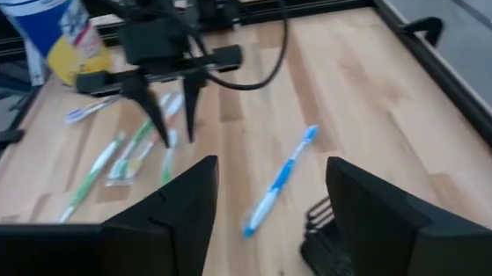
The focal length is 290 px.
<question>Could you estimate how far the blue-and-white toothbrush at (264,207) is from the fingertips of the gripper? Tell me briefly.</question>
<answer>Something like 10.1 inches.</answer>
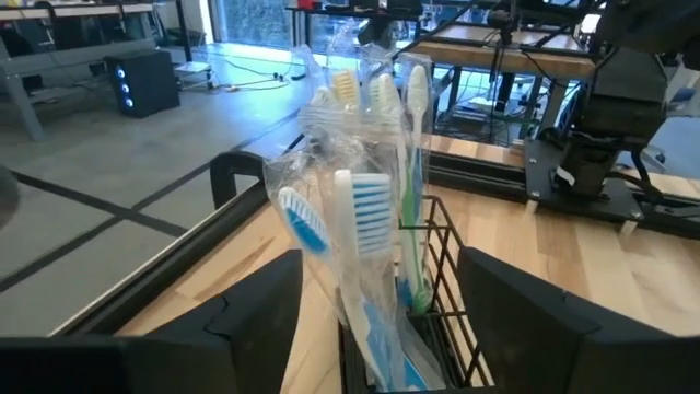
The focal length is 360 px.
<question>Could you estimate how far the toothbrush at (417,96) is from the fingertips of the gripper? Tell me briefly.</question>
<answer>Something like 6.2 inches.</answer>
